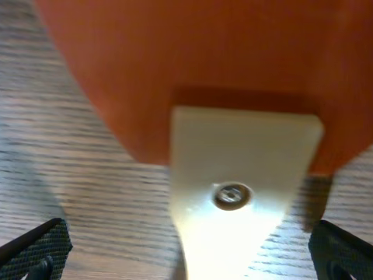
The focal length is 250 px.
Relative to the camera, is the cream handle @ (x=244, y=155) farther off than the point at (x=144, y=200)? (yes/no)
no
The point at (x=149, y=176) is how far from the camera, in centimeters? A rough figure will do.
9
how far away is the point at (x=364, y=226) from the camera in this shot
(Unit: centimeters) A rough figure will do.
10
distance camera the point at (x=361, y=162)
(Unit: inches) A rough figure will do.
3
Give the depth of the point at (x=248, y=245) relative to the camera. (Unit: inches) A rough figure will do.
3
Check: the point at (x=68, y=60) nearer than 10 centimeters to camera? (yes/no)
yes
